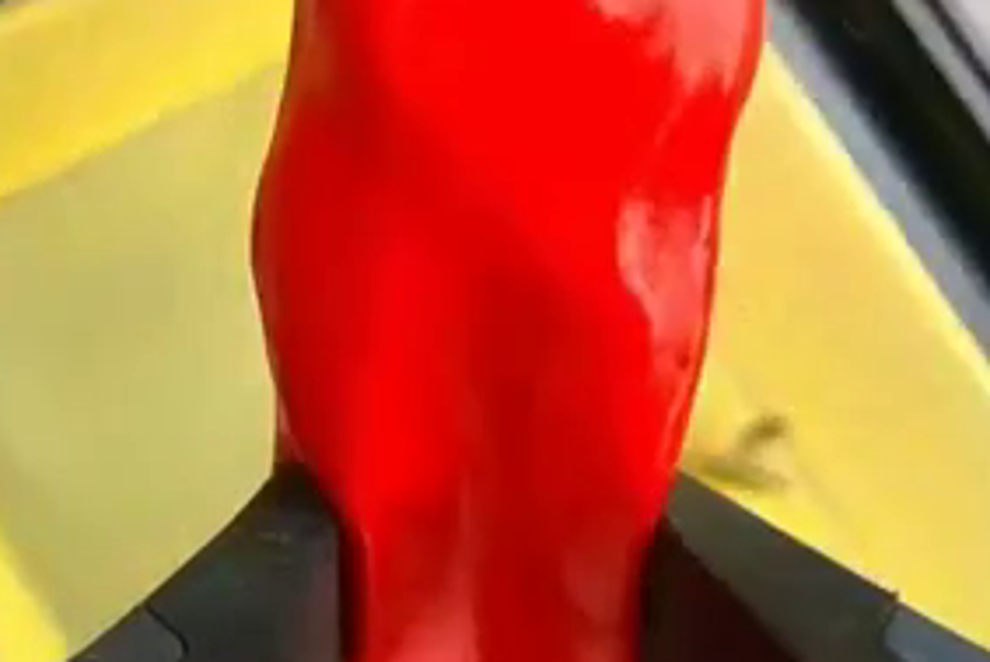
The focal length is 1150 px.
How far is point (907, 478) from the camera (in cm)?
25.5
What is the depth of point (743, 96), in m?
0.08
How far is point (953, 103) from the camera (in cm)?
31.0
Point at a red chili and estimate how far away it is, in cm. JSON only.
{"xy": [522, 22], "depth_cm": 7.7}
